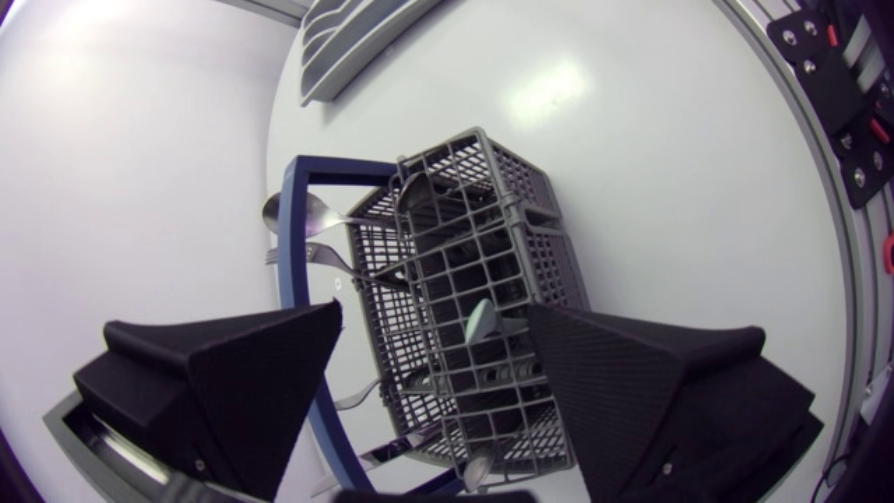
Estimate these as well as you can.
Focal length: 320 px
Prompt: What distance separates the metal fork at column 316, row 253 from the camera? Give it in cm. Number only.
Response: 24.1

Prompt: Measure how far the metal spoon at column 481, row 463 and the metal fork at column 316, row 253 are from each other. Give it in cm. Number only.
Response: 19.3

